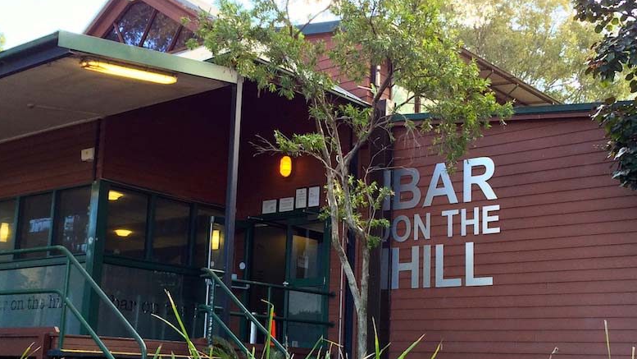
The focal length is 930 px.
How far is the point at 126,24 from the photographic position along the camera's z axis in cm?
1692

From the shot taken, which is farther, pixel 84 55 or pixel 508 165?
pixel 508 165

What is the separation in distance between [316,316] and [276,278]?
37.7 inches

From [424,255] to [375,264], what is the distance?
0.63 meters

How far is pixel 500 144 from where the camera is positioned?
11.2m

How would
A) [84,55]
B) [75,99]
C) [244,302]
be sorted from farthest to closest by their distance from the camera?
[244,302] > [75,99] > [84,55]

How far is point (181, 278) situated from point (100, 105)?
2448mm

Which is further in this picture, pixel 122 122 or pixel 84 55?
pixel 122 122

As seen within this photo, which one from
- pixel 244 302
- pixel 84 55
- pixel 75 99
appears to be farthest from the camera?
pixel 244 302

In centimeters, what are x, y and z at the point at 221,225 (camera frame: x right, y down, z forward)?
(-133, 63, 1285)

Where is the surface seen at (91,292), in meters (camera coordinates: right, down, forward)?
(-2.59, 1.29, 10.68)

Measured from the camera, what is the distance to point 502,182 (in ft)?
36.3

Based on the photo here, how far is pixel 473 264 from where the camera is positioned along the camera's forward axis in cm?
1107

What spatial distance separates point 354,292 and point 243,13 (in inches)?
127

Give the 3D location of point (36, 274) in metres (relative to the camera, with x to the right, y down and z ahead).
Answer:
(-3.38, 1.14, 11.23)

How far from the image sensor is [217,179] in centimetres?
1274

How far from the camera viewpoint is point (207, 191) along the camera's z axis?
12.6m

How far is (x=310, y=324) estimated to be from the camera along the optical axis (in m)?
12.0

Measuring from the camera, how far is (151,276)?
38.1ft

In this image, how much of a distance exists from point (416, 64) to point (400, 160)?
2.49 m

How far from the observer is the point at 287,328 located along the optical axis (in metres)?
12.2

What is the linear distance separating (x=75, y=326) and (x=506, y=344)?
4955 mm
